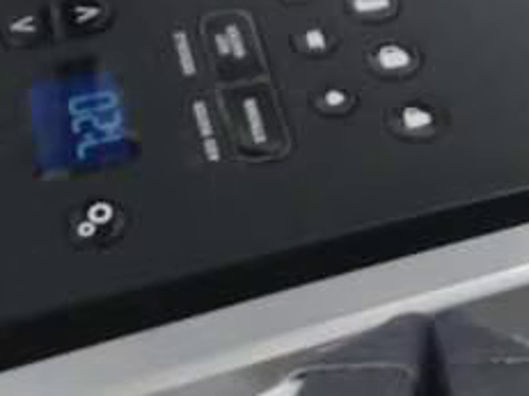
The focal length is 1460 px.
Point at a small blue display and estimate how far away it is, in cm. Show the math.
Position in the image: (81, 117)
Edge pixels: (32, 130), (126, 112)
Apparent size = sqrt((126 - 32)^2 + (130 - 112)^2) = 96 px
True size: about 1.7 cm
Depth = focal length * true size / apparent size = 1460 * 1.7 / 96 = 25.9 cm
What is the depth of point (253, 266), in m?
0.247
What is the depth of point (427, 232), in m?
0.255
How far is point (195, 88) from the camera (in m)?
0.268
